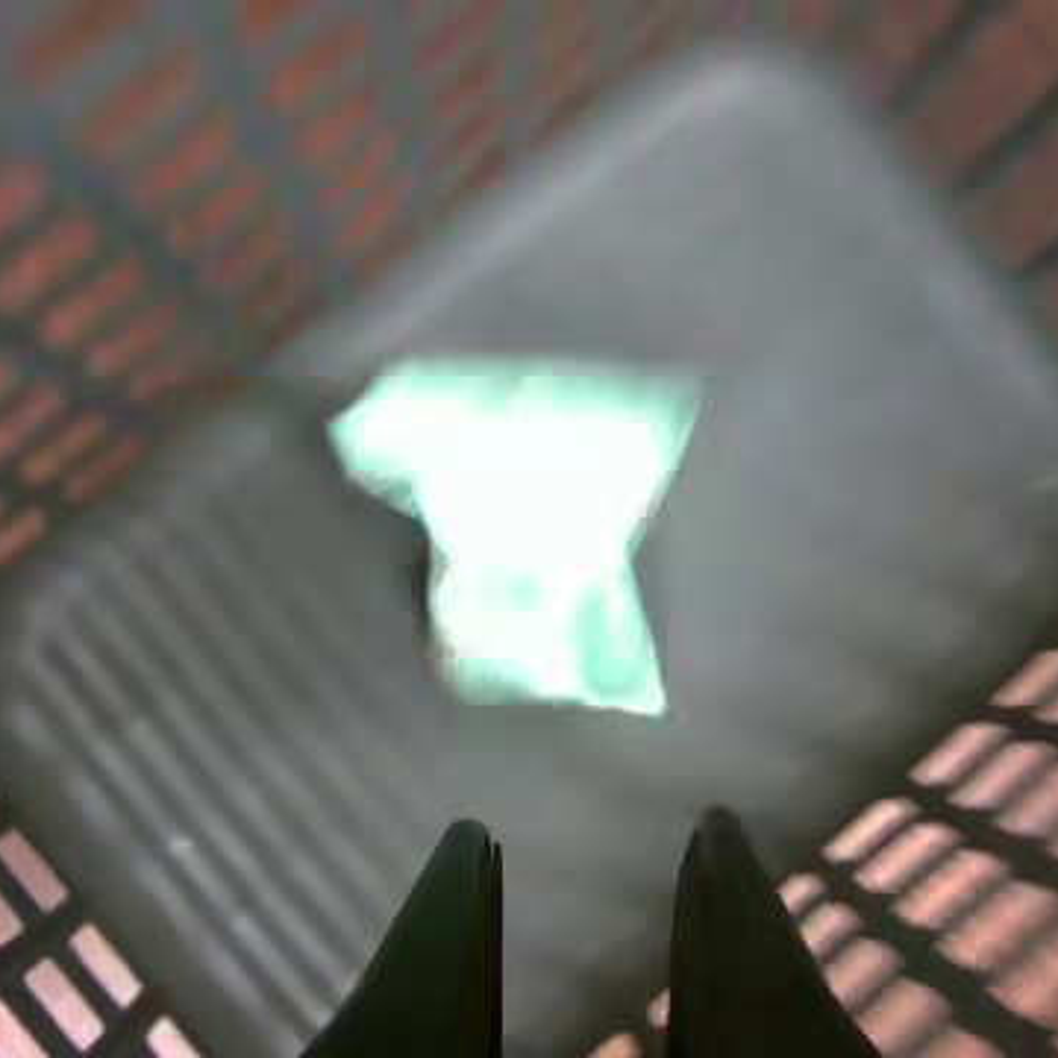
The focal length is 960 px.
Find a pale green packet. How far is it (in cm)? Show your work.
Pixel: (515, 451)
Opposite edges: (498, 704), (517, 358)
Span in the image = sqrt((517 - 498)**2 + (704 - 358)**2) = 347 px
True span ~ 11.4 cm
Distance from the camera = focal length * true span / span in the image = 960 * 11.4 / 347 = 31.5 cm
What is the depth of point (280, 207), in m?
0.240
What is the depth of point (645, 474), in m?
0.318
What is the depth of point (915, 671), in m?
0.316
